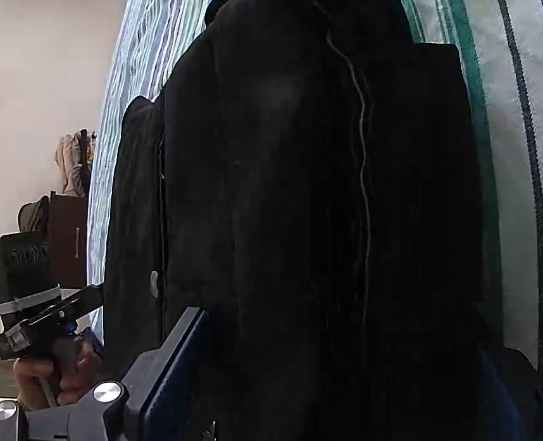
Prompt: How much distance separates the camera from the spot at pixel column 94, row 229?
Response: About 73.9 cm

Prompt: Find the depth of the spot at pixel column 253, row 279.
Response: About 10.1 cm

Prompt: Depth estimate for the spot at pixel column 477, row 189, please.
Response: About 9.4 cm

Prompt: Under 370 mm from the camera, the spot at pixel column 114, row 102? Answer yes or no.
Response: No

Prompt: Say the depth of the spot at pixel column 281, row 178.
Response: About 9.5 cm

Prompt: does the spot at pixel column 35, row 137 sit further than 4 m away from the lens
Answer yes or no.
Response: No

